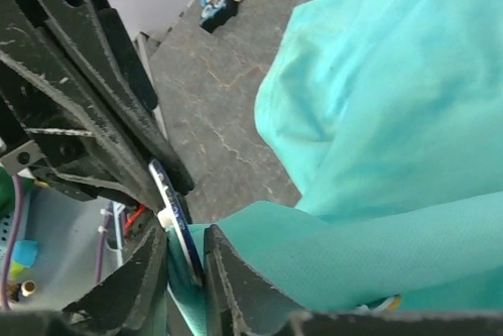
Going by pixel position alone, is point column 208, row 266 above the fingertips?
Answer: no
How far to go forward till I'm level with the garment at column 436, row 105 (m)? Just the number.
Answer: 0.117
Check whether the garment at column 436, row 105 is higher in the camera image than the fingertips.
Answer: yes
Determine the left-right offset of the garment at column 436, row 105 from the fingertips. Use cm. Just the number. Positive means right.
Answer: 14.8
